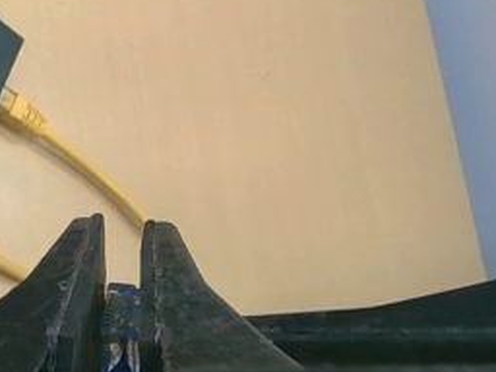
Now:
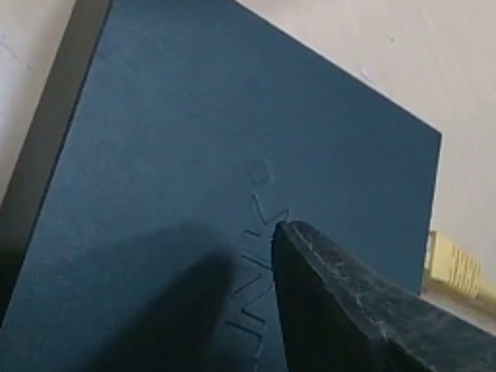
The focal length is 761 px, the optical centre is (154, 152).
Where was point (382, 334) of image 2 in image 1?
on the gripper
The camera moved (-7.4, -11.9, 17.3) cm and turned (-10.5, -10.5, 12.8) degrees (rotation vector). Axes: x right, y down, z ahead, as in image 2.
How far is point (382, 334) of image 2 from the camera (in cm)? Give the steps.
Same point in image 1: it moves with the camera, so can't triangulate
Depth ≈ 8.8 cm
